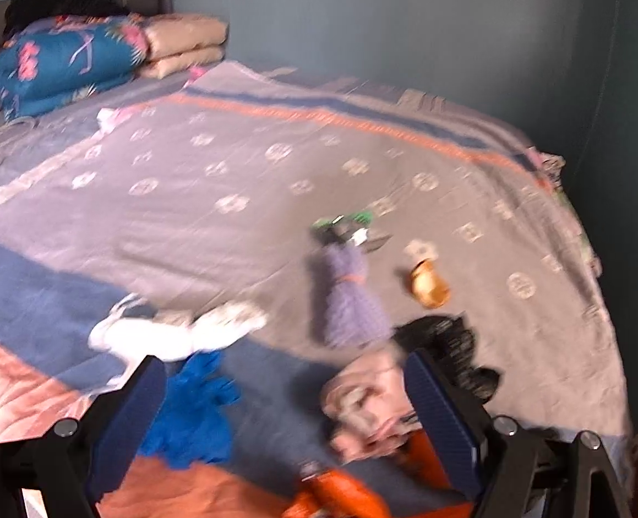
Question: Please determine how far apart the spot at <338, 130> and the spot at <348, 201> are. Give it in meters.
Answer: 0.282 m

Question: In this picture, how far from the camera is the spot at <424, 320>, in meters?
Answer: 0.343 m

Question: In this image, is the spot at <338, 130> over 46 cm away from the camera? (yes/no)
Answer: Yes

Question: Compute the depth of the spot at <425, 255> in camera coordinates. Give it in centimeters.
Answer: 45.2 cm

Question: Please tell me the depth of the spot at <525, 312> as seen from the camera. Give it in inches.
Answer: 15.1 in

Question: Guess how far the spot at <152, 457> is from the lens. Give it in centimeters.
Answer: 19.1 cm

